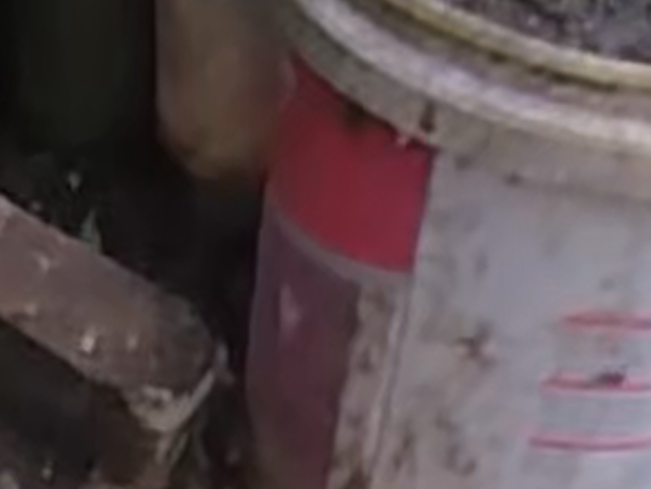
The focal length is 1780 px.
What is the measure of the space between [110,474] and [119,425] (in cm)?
3.2

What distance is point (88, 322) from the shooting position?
0.994 meters

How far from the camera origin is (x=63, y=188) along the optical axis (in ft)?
3.963

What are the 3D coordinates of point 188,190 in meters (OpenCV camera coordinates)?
(-0.089, -0.035, 1.157)

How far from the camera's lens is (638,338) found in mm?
827

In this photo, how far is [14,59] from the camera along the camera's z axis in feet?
4.027

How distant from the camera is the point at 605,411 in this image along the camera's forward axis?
2.812 feet

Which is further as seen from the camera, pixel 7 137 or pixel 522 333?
pixel 7 137

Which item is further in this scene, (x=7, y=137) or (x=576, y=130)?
(x=7, y=137)

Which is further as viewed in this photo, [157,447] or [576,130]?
[157,447]

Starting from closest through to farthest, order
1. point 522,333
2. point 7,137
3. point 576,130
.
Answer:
point 576,130 < point 522,333 < point 7,137

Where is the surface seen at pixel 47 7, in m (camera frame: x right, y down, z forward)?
(-0.185, -0.158, 1.188)

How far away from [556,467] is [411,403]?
3.06 inches

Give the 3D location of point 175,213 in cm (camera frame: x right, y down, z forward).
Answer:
(-9.8, -2.0, 116.1)

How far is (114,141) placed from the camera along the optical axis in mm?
1191

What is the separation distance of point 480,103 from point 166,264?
429mm

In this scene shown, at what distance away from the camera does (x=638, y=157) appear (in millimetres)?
753

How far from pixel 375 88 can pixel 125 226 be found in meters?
0.427

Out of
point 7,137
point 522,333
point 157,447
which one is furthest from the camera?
point 7,137

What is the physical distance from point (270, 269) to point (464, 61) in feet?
0.694

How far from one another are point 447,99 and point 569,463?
21.6 cm

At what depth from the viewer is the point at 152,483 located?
997mm

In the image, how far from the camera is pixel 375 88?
0.778 meters
